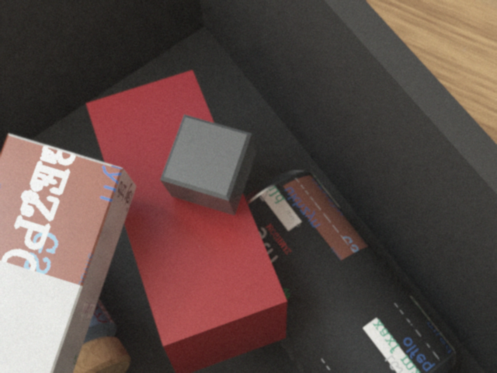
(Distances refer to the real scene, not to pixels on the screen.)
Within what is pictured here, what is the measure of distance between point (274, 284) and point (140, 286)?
142 millimetres

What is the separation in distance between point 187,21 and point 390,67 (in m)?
0.212

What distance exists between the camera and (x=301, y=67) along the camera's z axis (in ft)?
1.170

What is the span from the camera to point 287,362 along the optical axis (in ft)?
1.330

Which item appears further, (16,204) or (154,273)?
(154,273)

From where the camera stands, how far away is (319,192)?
1.244ft

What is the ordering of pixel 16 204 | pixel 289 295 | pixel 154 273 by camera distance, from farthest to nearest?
1. pixel 289 295
2. pixel 154 273
3. pixel 16 204

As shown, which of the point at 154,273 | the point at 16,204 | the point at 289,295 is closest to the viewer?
the point at 16,204

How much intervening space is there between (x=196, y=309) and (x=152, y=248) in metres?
0.033

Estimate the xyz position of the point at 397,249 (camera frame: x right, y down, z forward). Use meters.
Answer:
(0.079, 0.034, 0.402)

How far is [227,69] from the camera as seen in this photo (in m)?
0.464

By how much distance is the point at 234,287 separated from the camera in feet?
0.988

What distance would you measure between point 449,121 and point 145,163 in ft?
0.434

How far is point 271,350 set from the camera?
408 millimetres

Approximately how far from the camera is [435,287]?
1.261ft

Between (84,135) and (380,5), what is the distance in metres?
0.201

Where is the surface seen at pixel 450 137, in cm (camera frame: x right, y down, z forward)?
(7.0, -1.7, 26.4)

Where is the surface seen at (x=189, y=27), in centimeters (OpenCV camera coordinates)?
(-3.6, -9.8, 46.5)

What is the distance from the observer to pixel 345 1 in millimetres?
284

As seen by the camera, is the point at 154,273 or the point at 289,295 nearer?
the point at 154,273

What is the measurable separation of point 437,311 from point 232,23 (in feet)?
0.629

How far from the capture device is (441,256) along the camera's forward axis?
346 mm

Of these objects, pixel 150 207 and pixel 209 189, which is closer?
pixel 209 189
